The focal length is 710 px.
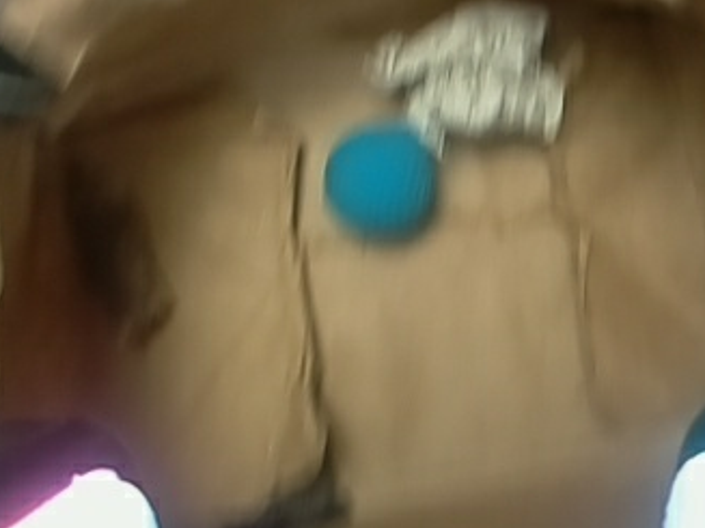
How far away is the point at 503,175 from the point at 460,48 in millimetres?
56

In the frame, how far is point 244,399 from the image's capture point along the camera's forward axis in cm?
26.6

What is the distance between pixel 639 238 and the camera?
26.1 cm

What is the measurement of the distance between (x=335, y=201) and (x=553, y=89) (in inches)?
3.37

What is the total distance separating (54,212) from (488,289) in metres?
0.164

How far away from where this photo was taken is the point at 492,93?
231mm

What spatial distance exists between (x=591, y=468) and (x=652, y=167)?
0.114 m

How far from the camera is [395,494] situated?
0.266 metres

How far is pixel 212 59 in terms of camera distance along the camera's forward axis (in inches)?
10.45

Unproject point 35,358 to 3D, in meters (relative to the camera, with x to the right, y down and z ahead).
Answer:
(-0.096, 0.029, 0.219)

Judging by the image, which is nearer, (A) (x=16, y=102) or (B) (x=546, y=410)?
(A) (x=16, y=102)

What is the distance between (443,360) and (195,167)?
118mm

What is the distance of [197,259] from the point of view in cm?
27.0

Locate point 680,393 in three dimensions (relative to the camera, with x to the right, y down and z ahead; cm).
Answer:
(12.0, 4.8, 25.8)

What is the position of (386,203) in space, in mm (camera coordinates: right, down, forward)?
(12, -20, 242)

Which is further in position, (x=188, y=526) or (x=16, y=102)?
(x=188, y=526)

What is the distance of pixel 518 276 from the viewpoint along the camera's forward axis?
26.6 centimetres

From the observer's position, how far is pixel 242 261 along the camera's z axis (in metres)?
0.269

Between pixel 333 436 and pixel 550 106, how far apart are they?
143mm

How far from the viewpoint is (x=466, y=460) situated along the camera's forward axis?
10.45 inches
